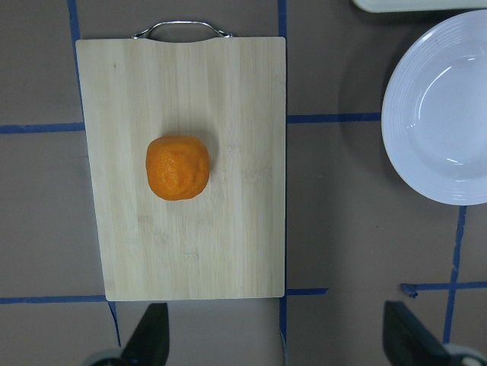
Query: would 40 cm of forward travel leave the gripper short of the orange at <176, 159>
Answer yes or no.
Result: no
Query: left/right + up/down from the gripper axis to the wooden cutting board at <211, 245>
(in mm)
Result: left by 59 mm and down by 58 mm
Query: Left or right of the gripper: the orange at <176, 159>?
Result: left
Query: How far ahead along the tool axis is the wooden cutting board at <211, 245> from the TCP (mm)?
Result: 300 mm
